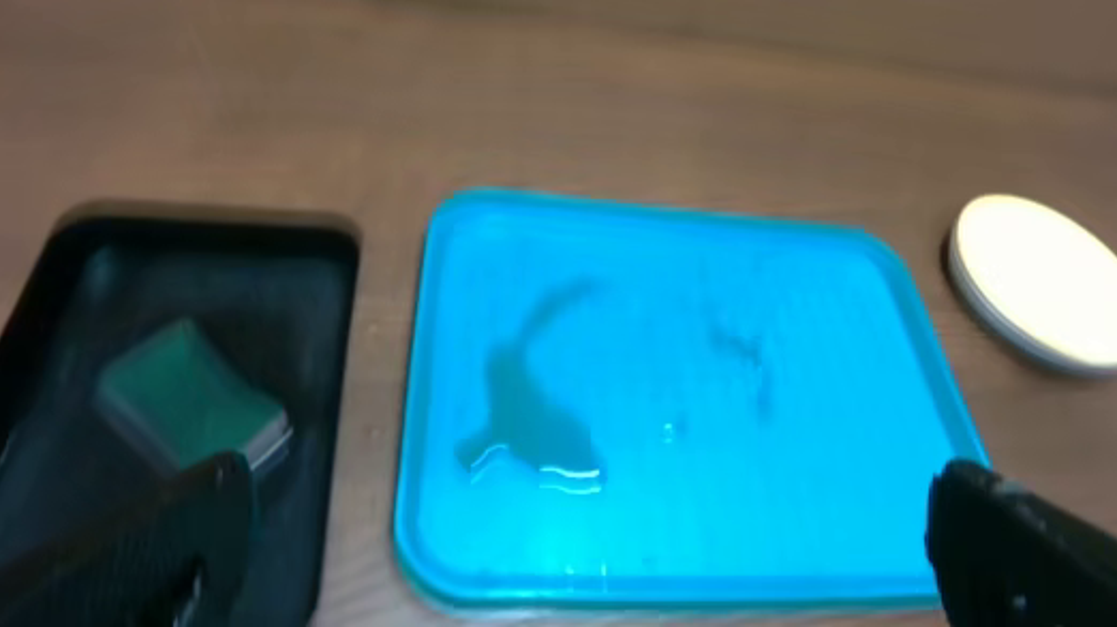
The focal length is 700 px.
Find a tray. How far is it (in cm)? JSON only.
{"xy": [212, 294], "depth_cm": 46.4}
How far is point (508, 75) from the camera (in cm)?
68.4
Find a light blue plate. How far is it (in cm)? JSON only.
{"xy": [687, 422], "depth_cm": 48.2}
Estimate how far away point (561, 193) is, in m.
0.601
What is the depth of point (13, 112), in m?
0.526
